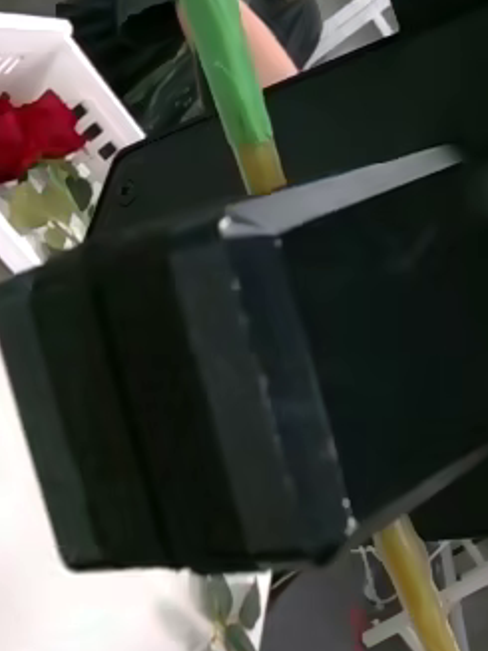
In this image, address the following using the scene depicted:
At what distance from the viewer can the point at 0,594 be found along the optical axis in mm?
461

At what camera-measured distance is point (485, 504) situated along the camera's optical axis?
0.10 metres

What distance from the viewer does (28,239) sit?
2.378 ft

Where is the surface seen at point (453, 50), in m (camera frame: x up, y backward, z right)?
(0.033, -0.093, 0.025)

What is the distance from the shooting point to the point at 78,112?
862mm

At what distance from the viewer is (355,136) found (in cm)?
10.0

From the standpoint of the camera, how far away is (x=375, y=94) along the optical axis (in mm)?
98

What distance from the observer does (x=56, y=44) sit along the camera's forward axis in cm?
82.6

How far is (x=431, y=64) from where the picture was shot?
3.71 inches

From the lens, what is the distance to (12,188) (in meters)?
0.73

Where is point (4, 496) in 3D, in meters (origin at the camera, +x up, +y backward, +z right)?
(-0.112, -0.515, -0.155)

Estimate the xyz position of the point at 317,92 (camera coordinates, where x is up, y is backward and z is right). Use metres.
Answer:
(0.030, -0.102, 0.010)
